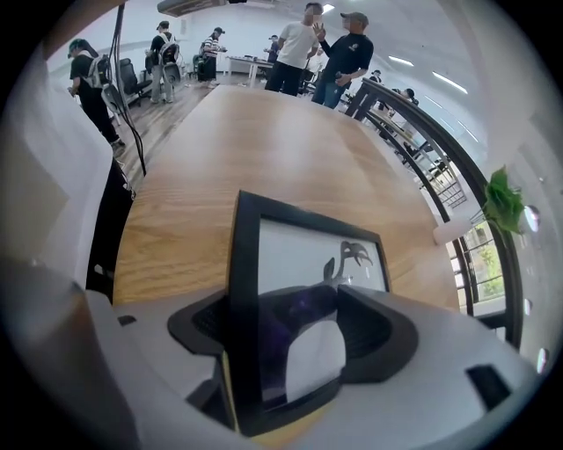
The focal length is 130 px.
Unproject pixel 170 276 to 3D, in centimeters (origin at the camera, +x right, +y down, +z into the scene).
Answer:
(-11.2, 5.4, 10.2)

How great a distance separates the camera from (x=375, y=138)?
1.736 feet

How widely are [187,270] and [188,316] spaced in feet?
0.259

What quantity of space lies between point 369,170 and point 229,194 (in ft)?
1.190

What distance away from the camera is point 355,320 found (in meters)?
0.076

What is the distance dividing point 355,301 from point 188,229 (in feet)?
0.559

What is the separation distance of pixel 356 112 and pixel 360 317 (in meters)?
1.307

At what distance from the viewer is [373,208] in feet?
0.804

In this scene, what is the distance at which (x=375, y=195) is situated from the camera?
0.885 feet

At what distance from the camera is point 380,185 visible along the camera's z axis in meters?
0.304

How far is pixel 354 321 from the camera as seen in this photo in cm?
7.7

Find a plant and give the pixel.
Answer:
(505,203)

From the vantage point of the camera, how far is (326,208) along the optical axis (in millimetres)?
200

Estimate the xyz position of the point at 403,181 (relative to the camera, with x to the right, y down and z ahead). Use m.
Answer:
(0.465, -0.155, 0.400)

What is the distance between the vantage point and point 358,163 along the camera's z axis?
31.6cm
